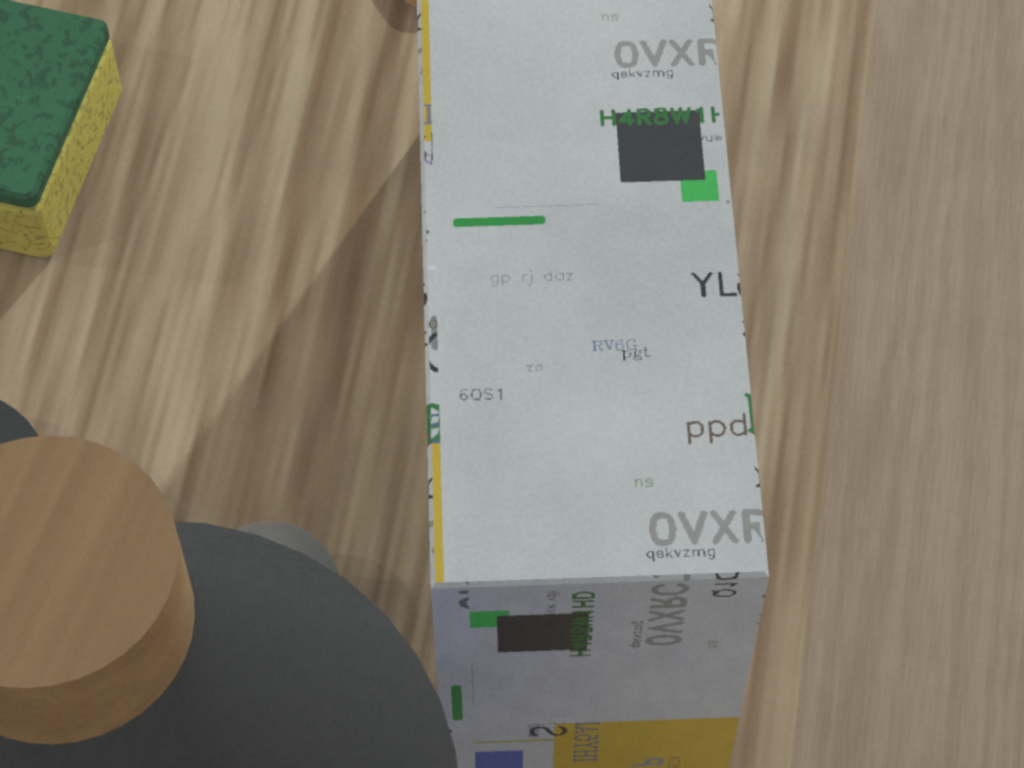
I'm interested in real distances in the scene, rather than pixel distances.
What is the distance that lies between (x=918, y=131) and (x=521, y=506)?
3.960 feet

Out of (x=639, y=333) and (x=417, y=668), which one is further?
(x=639, y=333)

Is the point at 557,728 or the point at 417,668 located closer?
the point at 417,668

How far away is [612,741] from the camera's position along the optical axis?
1.677 ft

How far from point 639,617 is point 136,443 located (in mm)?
207

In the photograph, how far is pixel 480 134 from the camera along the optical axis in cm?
49.2

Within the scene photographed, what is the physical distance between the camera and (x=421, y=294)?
64.7 centimetres

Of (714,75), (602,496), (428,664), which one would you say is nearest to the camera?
(602,496)

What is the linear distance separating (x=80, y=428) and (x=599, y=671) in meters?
0.20

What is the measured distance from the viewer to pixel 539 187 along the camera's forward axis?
0.48 metres

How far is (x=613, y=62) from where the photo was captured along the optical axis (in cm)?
50.1

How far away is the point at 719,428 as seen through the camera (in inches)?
18.05

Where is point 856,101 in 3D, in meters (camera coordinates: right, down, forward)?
(0.095, -0.078, 0.678)

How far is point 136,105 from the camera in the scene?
67.7 cm

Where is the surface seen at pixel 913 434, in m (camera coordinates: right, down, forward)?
(0.245, 0.031, 1.500)

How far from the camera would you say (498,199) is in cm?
48.4

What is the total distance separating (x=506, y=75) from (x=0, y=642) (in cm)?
26.2

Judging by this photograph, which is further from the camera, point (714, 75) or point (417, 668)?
point (714, 75)

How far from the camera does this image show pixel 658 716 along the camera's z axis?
500 millimetres

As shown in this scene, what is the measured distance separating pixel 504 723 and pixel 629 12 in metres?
0.15

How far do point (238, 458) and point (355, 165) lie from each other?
0.09 m

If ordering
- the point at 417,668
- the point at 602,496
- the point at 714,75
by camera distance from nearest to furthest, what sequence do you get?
the point at 417,668 → the point at 602,496 → the point at 714,75

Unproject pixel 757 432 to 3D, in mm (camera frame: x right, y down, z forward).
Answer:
(63, 12, 626)
